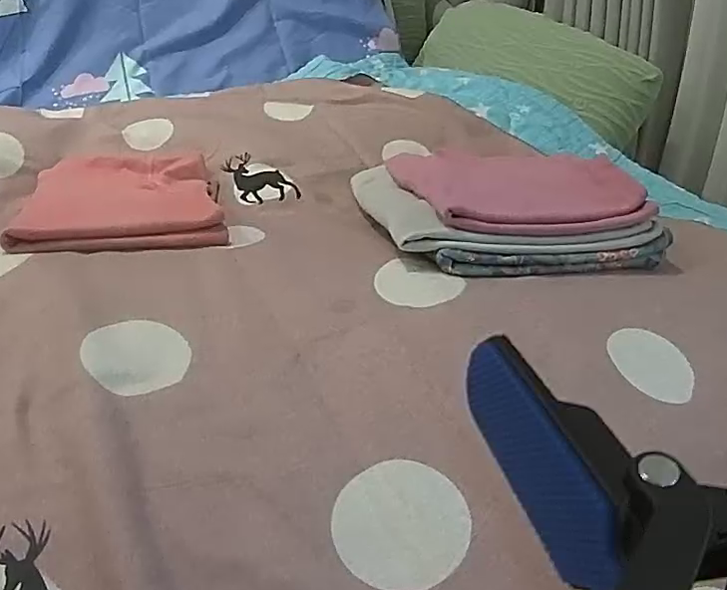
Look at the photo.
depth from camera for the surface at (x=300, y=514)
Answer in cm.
28.7 cm.
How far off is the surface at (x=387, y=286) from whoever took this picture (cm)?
43.4 cm.
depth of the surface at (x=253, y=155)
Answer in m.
0.728 m.
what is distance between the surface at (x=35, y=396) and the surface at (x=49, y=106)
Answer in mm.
806 mm.
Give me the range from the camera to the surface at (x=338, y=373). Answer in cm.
36.3 cm.
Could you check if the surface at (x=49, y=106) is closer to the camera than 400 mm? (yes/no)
No.
